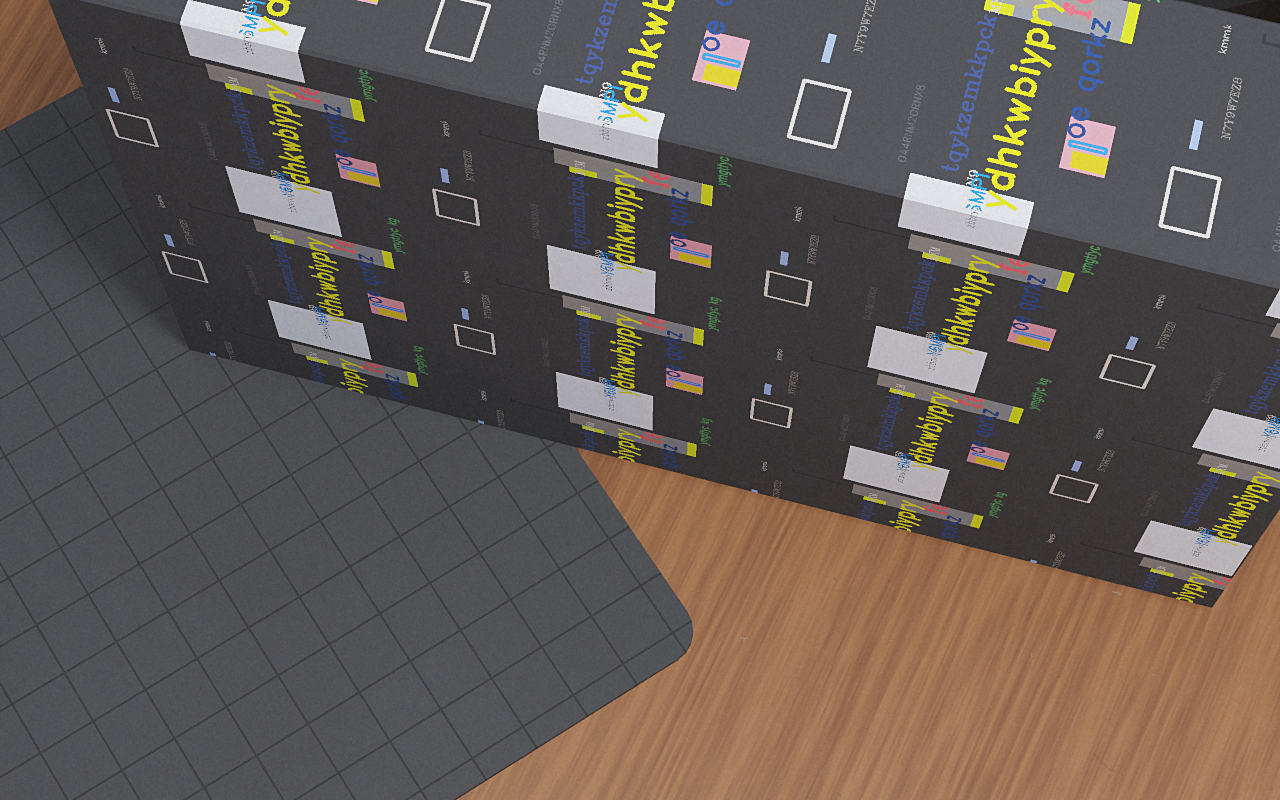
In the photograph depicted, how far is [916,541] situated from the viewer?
727mm

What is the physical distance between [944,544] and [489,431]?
0.421ft

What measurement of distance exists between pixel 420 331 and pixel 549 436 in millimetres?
63

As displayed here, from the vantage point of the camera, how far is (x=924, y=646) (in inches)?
28.20

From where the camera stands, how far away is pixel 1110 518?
2.222ft

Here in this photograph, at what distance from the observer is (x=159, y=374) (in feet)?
2.436

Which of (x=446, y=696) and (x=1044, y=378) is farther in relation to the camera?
(x=446, y=696)

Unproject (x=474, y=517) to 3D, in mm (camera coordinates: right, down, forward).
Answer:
(-45, 32, 727)

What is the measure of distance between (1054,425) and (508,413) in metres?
0.162

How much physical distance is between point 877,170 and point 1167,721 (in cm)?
22.9

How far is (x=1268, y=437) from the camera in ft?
1.987

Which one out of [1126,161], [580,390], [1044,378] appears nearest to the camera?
[1126,161]

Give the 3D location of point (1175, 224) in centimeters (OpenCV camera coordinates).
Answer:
(10.8, -3.6, 54.2)

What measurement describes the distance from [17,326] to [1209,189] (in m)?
0.355

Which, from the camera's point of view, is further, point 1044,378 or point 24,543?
point 24,543

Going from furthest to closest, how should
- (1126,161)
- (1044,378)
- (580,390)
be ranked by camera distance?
(580,390), (1044,378), (1126,161)

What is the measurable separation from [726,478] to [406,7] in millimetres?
208

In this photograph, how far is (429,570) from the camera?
0.722 metres

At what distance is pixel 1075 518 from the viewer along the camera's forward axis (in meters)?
0.684

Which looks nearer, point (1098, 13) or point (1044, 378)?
point (1098, 13)

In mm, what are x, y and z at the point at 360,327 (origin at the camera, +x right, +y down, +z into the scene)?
(-72, -19, 693)

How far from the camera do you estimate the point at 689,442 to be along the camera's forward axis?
2.320 feet

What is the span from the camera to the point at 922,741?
70.7cm
